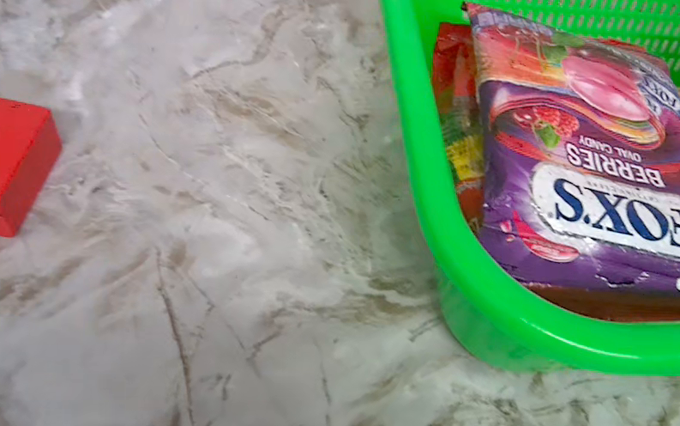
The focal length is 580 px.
Q: Does the gap between the lens and the surface at (x=224, y=218) exceed 0.7 m? True or false?
A: false
Q: How far apart, point to point, are the surface at (x=39, y=416) and the surface at (x=607, y=278)? Use m. Leave out the unit.
A: 0.239
Q: What's the 3D distance the surface at (x=213, y=325) to the surface at (x=329, y=282)? Use m. Leave out the unit.
A: 0.059
Q: Judging by depth only, is the surface at (x=340, y=137) nearer to the viewer than the surface at (x=329, y=282)? True or false?
A: false
Q: I'd like to know how much farther the surface at (x=220, y=73) is than the surface at (x=213, y=325) from where the camera is. Use m. Leave out the unit.
A: 0.090
Q: How far is the surface at (x=39, y=416) from where the picture was taken? Use m. Leave out the unit.
A: 0.239
Q: what depth is the surface at (x=607, y=278) at
Use m. Leave out the unit.
A: 0.239
